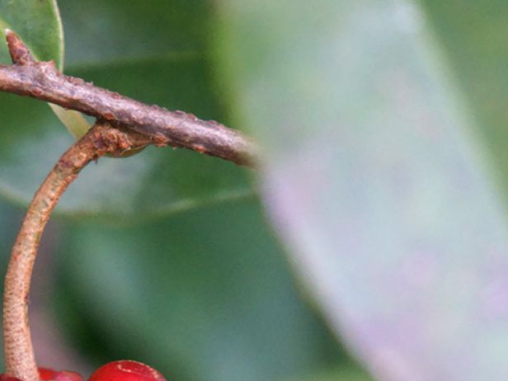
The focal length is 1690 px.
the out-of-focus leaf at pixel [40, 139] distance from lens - 18.2 cm
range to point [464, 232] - 11.8 cm
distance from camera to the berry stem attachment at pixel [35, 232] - 14.5 cm
